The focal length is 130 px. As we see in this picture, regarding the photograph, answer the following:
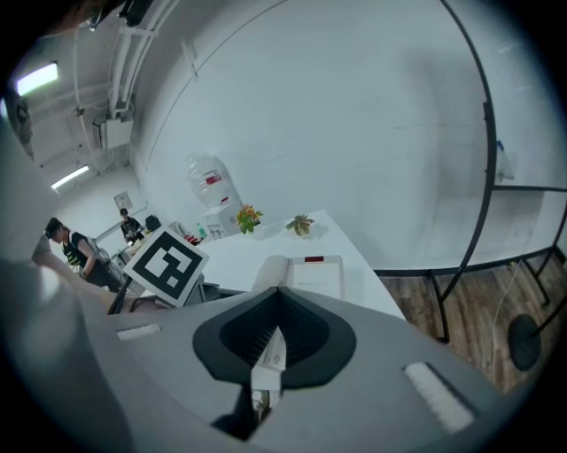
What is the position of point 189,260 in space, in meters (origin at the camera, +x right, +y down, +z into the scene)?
(-0.095, 0.038, 0.119)

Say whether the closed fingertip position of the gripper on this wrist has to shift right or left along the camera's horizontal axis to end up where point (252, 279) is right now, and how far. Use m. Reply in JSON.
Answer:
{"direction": "left", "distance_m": 0.074}

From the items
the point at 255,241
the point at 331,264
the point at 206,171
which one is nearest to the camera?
the point at 331,264

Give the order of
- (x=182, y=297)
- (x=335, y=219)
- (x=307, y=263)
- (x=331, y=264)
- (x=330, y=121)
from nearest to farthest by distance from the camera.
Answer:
(x=182, y=297) < (x=331, y=264) < (x=307, y=263) < (x=330, y=121) < (x=335, y=219)

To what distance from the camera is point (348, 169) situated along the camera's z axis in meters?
0.692

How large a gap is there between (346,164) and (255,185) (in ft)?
2.244

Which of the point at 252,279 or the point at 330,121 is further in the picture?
the point at 330,121

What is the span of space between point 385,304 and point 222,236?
118.4 centimetres

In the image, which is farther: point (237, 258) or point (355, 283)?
point (237, 258)

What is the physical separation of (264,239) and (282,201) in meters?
0.523

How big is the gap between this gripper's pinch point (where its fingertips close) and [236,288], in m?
0.294

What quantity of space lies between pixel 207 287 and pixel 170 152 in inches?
84.20

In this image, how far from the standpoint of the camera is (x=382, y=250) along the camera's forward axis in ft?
2.697

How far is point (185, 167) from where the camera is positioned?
94.5 cm

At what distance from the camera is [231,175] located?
1103 mm

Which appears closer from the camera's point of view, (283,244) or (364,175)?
(283,244)

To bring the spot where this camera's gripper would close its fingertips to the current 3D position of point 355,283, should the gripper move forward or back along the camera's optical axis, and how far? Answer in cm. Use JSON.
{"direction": "forward", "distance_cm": 14.1}

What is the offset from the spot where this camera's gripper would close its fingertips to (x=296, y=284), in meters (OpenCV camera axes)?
(0.034, 0.061, 0.128)

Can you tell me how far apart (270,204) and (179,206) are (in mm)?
1877

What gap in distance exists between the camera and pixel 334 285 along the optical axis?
20.6 centimetres

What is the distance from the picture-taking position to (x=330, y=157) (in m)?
0.704

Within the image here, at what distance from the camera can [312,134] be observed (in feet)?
2.226

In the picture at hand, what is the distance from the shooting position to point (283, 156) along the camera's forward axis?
82.4 cm

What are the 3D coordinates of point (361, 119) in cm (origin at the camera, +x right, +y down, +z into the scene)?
(41.0, -53.5, 52.7)

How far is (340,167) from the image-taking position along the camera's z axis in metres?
0.708

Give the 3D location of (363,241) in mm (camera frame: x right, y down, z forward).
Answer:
(586, 134, 863)

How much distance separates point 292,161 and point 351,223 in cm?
56.5
